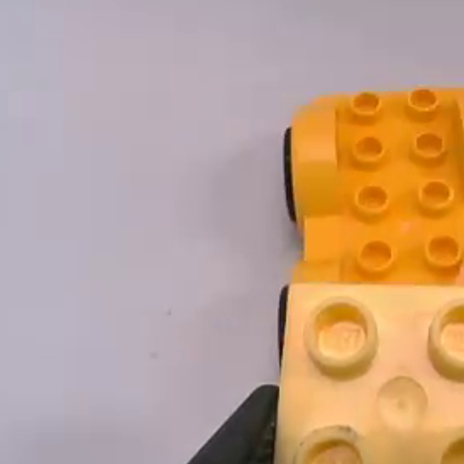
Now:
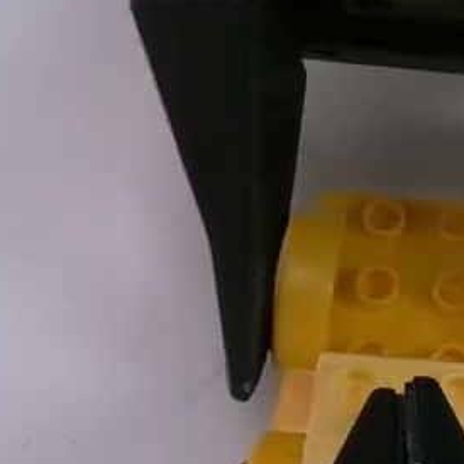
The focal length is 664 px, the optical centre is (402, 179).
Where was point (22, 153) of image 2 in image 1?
[96, 118]
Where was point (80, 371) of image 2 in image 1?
[185, 265]
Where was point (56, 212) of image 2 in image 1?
[136, 157]
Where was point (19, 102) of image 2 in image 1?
[83, 82]
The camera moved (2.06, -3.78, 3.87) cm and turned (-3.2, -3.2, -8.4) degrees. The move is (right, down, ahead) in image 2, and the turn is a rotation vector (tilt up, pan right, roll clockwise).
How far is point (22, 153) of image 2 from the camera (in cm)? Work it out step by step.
Match in image 1: (96, 118)
Lens distortion: small
Without the rotation = (96, 118) rotated by (3.2, 3.2, 8.4) degrees = (152, 41)
Disparity in x = 152 - 22 = 130 px
Pixels from centre = 152 - 402 = -250 px
Depth = (focal length * move right - pixels from centre * move ahead) / disparity = (664 * 2.06 - (-250) * 3.87) / 130 = (1367.84 - (-967.5)) / 130 = 2335.34 / 130 = 18.0 cm
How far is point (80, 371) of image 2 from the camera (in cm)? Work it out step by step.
Match in image 1: (185, 265)
Lens distortion: small
Without the rotation = (185, 265) rotated by (3.2, 3.2, 8.4) degrees = (219, 197)
Disparity in y = 197 - 371 = -174 px
Pixels from centre = 197 - 179 = 18 px
Depth = (focal length * move down - pixels from centre * move ahead) / disparity = (664 * (-3.78) - 18 * 3.87) / (-174) = (-2509.92 - 69.66) / (-174) = -2579.58 / (-174) = 14.8 cm
